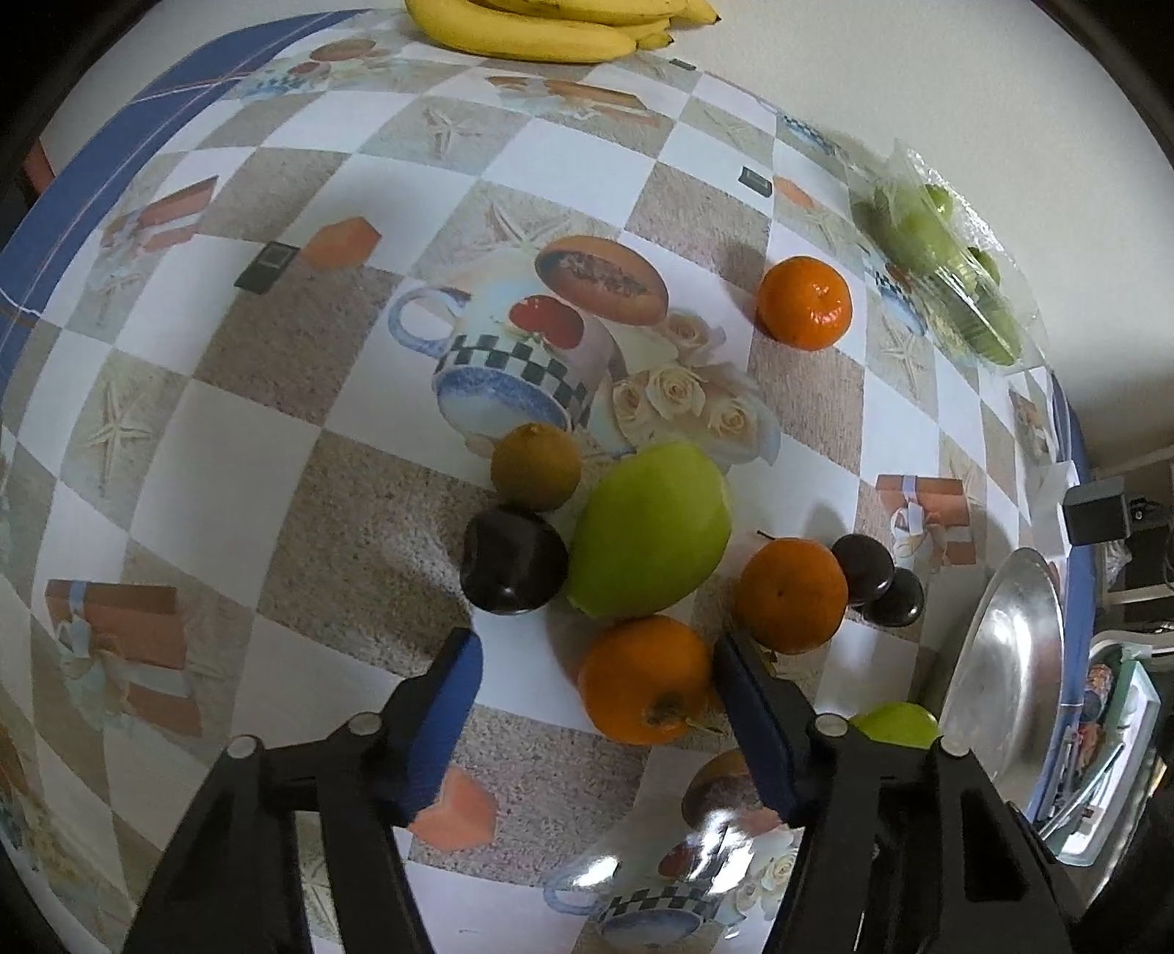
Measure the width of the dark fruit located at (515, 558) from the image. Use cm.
2.7 cm
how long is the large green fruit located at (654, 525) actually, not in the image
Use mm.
53 mm
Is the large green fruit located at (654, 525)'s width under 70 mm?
yes
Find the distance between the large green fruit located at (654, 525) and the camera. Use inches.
4.3 in
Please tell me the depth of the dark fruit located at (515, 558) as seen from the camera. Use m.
0.111 m
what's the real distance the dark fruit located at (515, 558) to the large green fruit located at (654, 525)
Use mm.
35 mm
